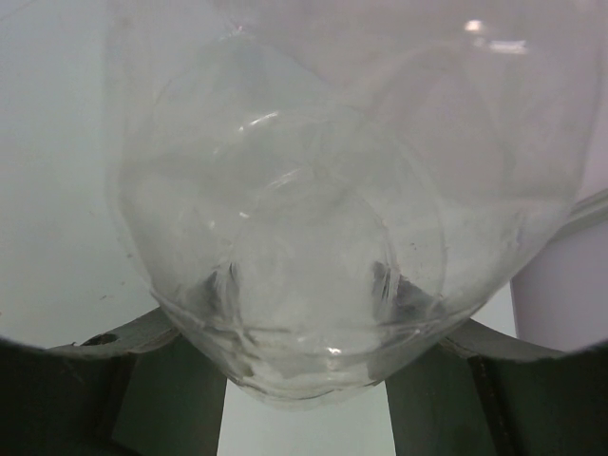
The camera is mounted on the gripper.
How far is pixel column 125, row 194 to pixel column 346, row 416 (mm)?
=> I get 267 mm.
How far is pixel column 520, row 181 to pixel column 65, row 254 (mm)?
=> I get 520 mm.
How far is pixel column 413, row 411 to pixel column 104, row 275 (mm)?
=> I get 239 mm.
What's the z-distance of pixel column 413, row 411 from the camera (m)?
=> 0.090 m.
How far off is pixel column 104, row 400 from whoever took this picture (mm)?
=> I'd say 55 mm.
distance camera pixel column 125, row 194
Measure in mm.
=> That's 319 mm.
